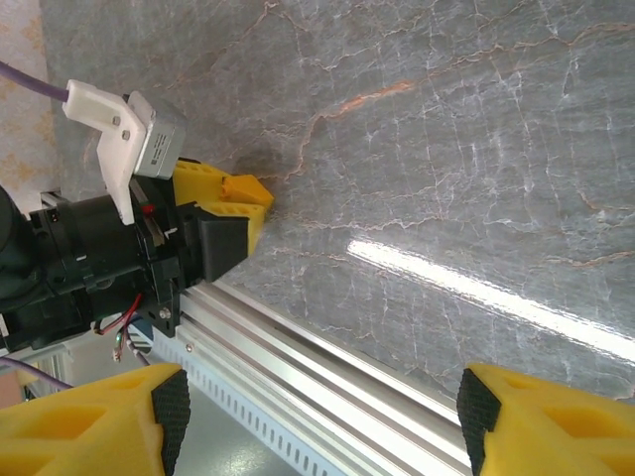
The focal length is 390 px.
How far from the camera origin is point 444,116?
0.732 ft

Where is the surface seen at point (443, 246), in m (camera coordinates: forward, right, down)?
(0.239, 0.075, 0.007)

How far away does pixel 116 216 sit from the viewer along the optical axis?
0.831ft

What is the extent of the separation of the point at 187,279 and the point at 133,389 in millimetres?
212

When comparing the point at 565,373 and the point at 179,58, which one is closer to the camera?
the point at 565,373

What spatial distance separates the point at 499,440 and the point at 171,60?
40.3cm

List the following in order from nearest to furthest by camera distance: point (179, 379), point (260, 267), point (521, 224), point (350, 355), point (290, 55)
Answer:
point (179, 379) < point (521, 224) < point (290, 55) < point (350, 355) < point (260, 267)

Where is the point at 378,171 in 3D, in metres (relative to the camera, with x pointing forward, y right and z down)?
(0.256, 0.038, -0.042)

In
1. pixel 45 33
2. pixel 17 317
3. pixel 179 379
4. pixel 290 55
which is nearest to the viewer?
pixel 179 379

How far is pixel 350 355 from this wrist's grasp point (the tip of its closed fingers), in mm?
220

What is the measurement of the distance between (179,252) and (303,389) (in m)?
0.17

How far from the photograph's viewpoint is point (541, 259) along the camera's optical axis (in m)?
0.21

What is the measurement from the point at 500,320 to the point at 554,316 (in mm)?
28

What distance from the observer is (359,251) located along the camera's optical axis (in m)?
0.28

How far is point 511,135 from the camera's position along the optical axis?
0.20 meters

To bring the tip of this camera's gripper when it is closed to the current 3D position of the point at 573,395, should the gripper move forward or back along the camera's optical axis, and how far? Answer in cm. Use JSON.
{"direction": "back", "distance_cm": 2.1}

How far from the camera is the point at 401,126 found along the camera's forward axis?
0.790ft

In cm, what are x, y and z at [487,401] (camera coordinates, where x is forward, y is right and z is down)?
(7.8, 3.4, 3.4)

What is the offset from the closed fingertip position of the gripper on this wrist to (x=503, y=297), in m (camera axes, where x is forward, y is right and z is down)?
(0.129, 0.105, 0.001)

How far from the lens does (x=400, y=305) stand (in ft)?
0.87

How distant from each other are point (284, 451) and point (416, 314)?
22.4 cm

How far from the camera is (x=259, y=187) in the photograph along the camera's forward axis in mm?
319

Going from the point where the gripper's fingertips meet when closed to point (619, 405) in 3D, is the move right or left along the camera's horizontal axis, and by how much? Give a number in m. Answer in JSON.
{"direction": "right", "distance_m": 0.053}

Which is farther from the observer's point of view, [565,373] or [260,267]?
[260,267]

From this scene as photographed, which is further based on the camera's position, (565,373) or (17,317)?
(17,317)

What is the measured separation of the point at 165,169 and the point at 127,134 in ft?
0.10

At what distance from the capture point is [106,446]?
0.197 ft
